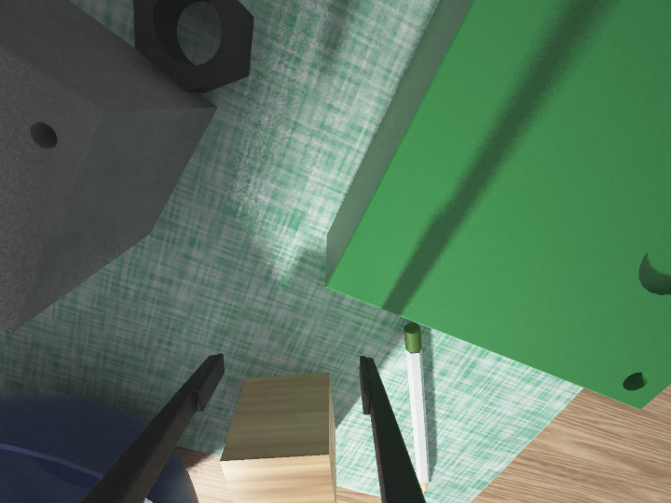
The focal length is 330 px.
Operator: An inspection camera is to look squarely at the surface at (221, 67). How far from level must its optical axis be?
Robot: Roughly 90 deg.
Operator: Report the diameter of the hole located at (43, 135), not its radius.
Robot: Roughly 0.005 m.
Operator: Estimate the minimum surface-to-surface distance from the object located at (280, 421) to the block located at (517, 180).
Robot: Roughly 0.074 m.
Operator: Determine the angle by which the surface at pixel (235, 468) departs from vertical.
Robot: Roughly 90 deg.
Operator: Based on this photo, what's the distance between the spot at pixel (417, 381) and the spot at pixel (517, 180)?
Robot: Roughly 0.122 m.
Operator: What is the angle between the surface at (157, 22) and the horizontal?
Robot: Roughly 89 deg.
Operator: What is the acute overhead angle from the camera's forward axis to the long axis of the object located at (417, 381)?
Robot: Roughly 7 deg.
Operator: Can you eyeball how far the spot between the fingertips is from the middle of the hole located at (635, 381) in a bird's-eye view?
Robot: Roughly 0.130 m.
